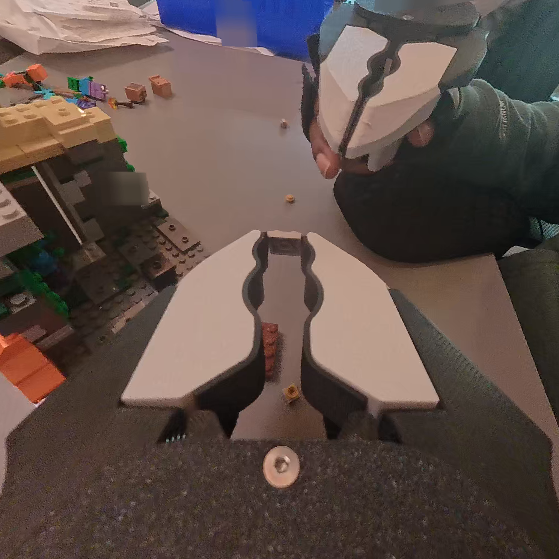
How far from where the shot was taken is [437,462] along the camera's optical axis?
2.04 inches

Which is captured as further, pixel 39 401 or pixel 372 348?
pixel 39 401

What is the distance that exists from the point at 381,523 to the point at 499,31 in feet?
3.839

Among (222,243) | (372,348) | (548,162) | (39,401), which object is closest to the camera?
(372,348)

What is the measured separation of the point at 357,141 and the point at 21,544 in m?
0.145

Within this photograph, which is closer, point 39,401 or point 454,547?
point 454,547

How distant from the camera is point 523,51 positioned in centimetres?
75.9

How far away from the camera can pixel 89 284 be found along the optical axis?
0.201 m

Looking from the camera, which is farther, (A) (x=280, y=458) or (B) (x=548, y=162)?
(B) (x=548, y=162)

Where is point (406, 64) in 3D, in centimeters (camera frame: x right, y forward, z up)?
(6.3, 14.0, 10.7)

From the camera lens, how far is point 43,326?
154 millimetres

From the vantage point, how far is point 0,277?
0.123 m

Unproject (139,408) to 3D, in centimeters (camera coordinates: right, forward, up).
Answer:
(-2.8, 6.4, -2.6)

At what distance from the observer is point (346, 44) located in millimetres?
151

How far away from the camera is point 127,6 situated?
43.2 cm

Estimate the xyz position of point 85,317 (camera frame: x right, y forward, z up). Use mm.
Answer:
(-119, 191, -22)

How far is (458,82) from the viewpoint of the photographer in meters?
0.140

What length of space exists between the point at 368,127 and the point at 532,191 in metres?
0.270

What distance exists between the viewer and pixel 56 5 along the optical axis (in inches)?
15.92

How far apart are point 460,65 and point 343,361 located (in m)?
0.162

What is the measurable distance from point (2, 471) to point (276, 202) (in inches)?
9.39

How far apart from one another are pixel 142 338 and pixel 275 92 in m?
0.426

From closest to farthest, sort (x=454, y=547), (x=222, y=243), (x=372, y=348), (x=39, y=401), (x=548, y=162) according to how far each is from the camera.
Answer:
(x=454, y=547) < (x=372, y=348) < (x=39, y=401) < (x=222, y=243) < (x=548, y=162)
